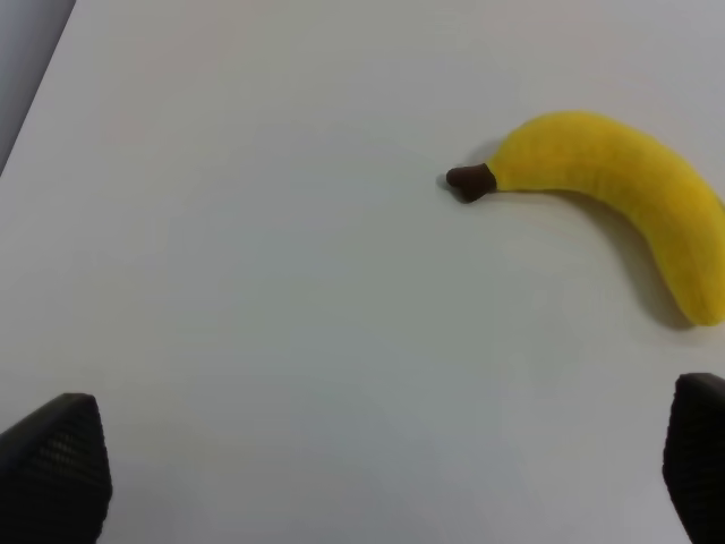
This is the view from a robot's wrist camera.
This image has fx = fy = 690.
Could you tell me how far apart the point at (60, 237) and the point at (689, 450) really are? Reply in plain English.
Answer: The point at (689, 450) lies at a distance from the point at (60, 237) of about 41.0 cm.
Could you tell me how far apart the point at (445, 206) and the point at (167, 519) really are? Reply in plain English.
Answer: The point at (167, 519) lies at a distance from the point at (445, 206) of about 24.7 cm.
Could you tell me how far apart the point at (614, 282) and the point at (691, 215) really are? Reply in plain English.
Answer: The point at (691, 215) lies at a distance from the point at (614, 282) of about 5.8 cm.
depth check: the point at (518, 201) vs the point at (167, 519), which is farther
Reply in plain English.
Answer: Between the point at (518, 201) and the point at (167, 519), the greater distance from the camera belongs to the point at (518, 201).
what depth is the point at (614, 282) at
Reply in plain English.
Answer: Looking through the camera, the point at (614, 282) is about 42.1 cm away.
